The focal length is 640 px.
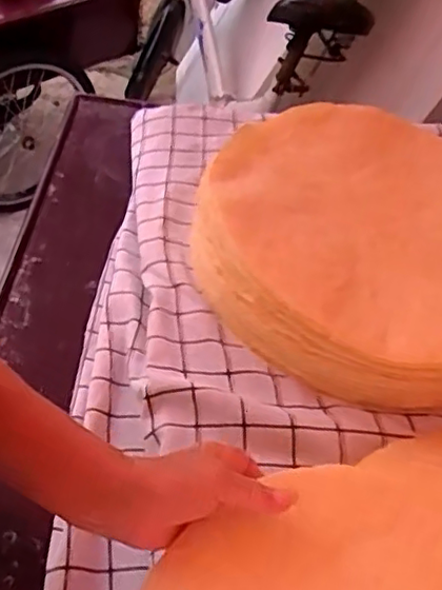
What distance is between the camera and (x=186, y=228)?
0.723 m

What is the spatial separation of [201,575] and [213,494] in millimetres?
52

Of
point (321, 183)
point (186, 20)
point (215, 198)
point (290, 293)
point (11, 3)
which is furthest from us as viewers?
point (186, 20)

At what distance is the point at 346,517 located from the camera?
1.484 ft

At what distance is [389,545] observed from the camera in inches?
17.59

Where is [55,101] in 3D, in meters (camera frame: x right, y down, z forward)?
(-0.583, -0.679, 2.174)

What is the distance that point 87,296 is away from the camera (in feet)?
2.267

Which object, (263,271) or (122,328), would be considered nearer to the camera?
(263,271)

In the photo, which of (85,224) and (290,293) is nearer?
(290,293)

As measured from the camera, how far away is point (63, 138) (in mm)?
842

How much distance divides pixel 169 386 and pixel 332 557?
0.201 m

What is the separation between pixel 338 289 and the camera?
0.585 meters

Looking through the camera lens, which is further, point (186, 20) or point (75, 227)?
point (186, 20)

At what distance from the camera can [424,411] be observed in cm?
60.5

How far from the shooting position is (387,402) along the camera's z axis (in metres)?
0.596

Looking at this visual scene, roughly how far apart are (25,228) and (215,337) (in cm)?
28.8

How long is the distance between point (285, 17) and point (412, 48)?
35.3 cm

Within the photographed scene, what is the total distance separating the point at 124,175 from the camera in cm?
81.7

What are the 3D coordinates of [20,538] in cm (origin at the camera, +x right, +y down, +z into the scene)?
(-16.4, 19.9, 51.6)

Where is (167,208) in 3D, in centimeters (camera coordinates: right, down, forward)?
(-6.3, -10.2, 73.7)

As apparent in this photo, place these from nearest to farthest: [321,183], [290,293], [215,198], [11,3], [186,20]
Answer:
1. [290,293]
2. [215,198]
3. [321,183]
4. [11,3]
5. [186,20]

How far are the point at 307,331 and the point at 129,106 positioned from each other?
19.77 inches

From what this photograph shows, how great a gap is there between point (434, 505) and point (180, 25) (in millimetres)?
1778
